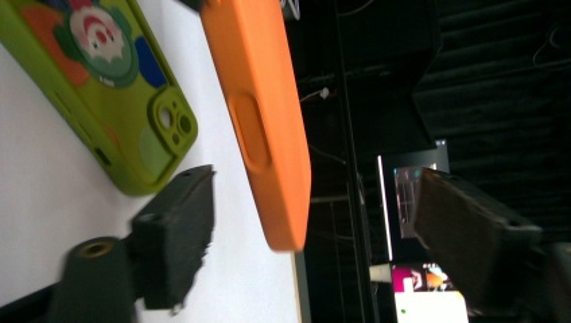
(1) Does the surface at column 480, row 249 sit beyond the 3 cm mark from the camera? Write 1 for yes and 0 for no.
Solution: 1
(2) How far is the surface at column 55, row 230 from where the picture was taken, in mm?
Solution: 118 mm.
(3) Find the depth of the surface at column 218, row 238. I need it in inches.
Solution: 9.5 in.
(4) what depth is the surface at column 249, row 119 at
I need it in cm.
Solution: 7.9 cm.
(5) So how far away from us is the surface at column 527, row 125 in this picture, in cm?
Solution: 151.6 cm.
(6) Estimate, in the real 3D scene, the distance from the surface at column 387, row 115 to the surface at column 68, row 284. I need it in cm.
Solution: 149.9 cm.
